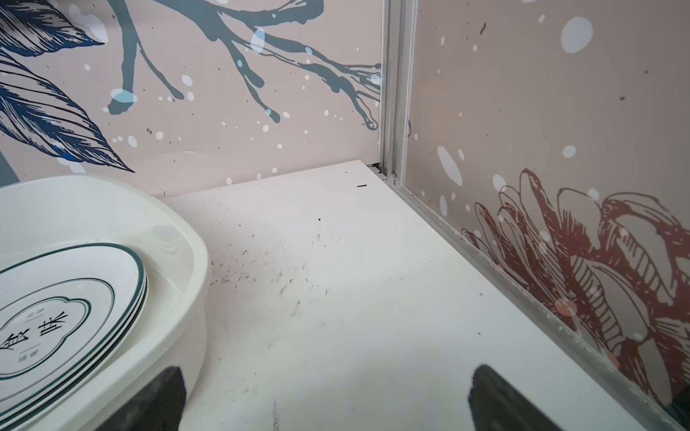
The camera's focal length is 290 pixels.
<question>In this image, which is closer: the surface at (452,283) or the surface at (207,107)?</question>
<answer>The surface at (452,283).</answer>
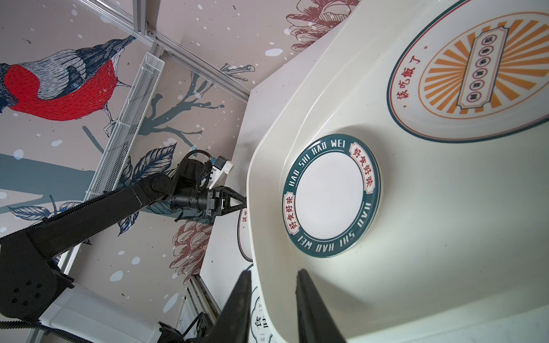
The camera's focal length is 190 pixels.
<question>In this image, which is closer: the surface at (444,138) or the surface at (303,32)?</question>
<answer>The surface at (444,138).</answer>
